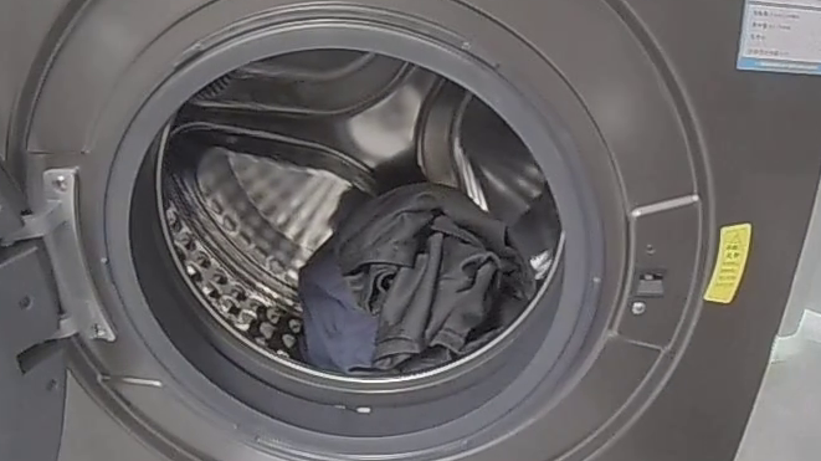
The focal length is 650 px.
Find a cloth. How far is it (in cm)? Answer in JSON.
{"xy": [429, 270], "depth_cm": 56.9}
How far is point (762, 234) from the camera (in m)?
0.366
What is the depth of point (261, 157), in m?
0.700
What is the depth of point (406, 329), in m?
0.532
